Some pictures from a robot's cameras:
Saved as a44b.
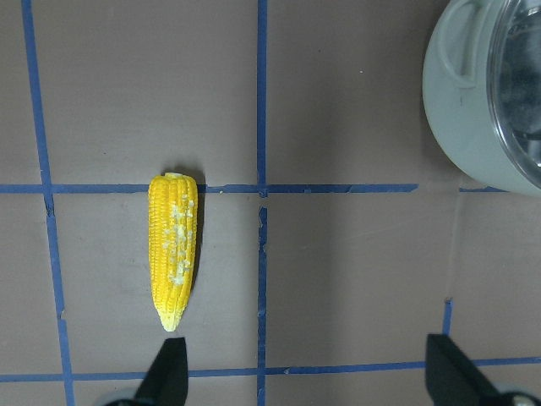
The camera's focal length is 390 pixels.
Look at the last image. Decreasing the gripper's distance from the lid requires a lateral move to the right.
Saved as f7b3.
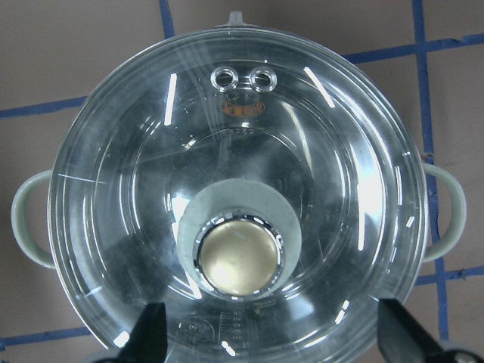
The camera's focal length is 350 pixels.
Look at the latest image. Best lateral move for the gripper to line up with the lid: left.
